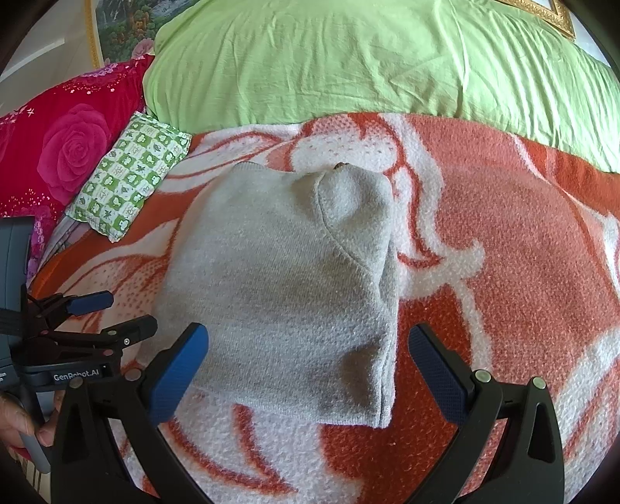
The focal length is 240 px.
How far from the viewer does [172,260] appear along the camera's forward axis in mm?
217

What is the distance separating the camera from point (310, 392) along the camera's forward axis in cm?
14.0

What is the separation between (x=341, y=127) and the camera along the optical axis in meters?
0.415

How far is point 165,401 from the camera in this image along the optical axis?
2.46 inches

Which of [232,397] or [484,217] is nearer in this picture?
[232,397]

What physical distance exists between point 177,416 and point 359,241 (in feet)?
0.750

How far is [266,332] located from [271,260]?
6.0 cm

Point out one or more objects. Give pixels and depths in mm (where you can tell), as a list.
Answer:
- green sheet [368, 62]: 298 mm
- red rose-patterned cushion [65, 154]

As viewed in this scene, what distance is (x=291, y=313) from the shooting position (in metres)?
0.164

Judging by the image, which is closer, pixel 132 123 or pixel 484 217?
pixel 484 217

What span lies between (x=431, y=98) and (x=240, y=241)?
0.391 m

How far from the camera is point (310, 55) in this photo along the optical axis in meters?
0.319

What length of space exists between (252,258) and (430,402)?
7.47 inches

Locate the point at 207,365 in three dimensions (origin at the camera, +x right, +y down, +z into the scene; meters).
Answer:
(-0.077, 0.085, 0.159)

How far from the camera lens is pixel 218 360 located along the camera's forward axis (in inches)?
6.34

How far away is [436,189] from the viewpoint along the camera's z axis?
0.965ft

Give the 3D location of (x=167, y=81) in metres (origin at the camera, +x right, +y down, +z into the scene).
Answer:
(-0.359, -0.448, 0.412)

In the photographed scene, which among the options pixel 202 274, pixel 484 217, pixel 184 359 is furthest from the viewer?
pixel 484 217
